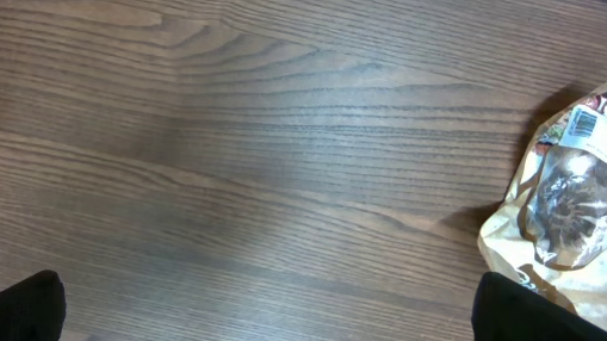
Q1. gripper to the white printed label: go left or go right?
A1. right

Q2. Distance from the jaw tips to the white printed label along the approach axis?
A2. about 8.3 inches

